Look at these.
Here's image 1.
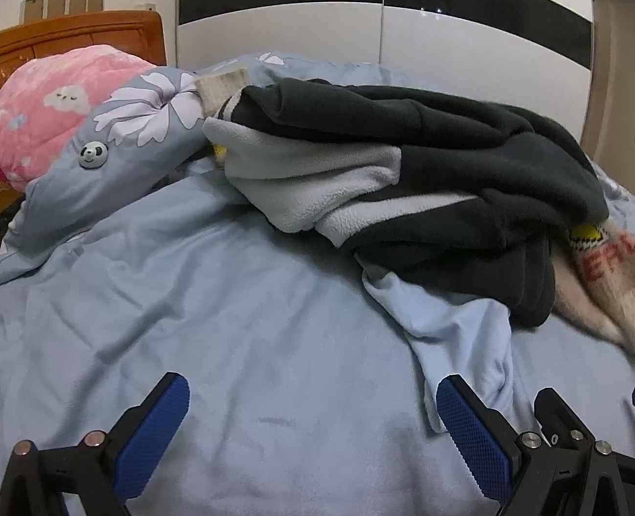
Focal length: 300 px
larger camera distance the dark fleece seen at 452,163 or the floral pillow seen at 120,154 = floral pillow
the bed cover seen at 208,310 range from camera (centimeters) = 18.1
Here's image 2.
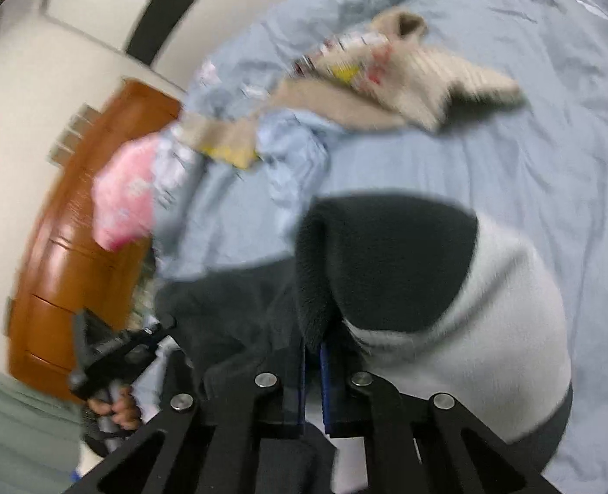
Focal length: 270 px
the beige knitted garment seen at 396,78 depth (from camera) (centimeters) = 22.7
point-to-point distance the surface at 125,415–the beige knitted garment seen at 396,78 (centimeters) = 48.2
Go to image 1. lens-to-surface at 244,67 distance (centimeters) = 32.4
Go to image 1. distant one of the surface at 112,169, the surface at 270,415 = surface at 112,169
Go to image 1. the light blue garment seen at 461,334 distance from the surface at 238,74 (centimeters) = 36.3
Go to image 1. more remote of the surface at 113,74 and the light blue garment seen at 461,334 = surface at 113,74
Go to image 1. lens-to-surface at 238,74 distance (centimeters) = 31.4
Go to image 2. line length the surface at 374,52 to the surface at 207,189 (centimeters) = 40.9
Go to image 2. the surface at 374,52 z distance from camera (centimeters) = 22.9
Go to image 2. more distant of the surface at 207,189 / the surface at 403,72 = surface at 207,189
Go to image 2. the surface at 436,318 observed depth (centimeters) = 10.0
